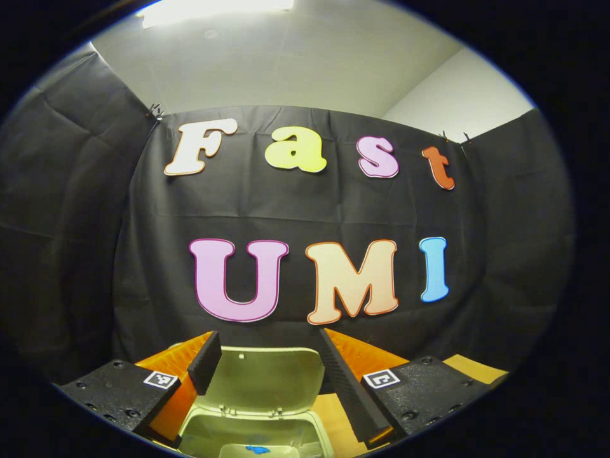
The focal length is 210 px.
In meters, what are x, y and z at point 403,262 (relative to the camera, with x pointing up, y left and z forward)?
(-0.130, -0.354, 0.644)

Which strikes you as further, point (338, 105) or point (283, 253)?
point (338, 105)

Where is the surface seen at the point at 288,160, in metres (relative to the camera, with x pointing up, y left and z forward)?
(0.275, 0.053, 0.675)

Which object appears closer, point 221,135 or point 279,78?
point 221,135

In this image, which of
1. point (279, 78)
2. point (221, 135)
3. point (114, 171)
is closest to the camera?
point (114, 171)

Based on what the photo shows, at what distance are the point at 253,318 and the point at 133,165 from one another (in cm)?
76.6

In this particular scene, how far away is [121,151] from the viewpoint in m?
0.440

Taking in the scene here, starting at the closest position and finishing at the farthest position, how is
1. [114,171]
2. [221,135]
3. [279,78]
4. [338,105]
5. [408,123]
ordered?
[114,171] → [221,135] → [279,78] → [408,123] → [338,105]

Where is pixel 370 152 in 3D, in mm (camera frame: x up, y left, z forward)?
(349, -281, 745)

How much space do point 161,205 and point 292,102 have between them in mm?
1929

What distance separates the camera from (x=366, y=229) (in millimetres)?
655

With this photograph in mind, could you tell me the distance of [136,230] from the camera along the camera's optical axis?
502mm

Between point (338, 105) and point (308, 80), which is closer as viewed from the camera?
point (308, 80)

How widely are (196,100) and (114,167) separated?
1496 mm

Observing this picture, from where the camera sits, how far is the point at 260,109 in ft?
2.419

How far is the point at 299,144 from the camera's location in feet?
2.306

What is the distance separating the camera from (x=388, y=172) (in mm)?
734

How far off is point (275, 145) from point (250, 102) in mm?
1503

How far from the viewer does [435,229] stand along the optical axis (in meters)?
0.689

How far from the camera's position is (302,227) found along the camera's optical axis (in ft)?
2.002

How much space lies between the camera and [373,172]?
0.723 meters

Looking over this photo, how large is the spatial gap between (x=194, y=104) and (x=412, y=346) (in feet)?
8.265

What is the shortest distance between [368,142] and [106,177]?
39.83 inches
